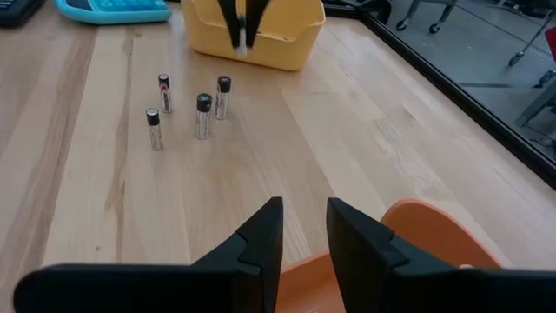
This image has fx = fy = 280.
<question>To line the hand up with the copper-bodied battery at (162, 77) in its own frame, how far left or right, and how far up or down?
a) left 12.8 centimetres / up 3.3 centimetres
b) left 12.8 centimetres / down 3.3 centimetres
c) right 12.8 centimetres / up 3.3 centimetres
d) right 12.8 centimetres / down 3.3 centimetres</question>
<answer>a</answer>
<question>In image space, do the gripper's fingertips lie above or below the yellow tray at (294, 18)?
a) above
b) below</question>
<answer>b</answer>
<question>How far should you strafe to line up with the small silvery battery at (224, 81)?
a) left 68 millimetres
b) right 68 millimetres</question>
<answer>a</answer>
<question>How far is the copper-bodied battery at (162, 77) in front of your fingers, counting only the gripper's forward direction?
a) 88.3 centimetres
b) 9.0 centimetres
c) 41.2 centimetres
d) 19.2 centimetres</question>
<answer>d</answer>
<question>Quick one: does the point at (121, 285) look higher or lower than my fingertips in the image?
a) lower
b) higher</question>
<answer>a</answer>
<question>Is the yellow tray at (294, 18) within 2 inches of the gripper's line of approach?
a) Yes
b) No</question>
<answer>b</answer>
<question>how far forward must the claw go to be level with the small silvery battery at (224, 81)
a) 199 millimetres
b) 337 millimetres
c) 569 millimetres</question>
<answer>a</answer>
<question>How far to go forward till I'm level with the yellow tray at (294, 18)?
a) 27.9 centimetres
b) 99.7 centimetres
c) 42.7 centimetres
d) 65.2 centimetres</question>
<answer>c</answer>
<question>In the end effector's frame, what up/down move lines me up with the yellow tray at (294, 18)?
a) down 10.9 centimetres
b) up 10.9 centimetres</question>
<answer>b</answer>
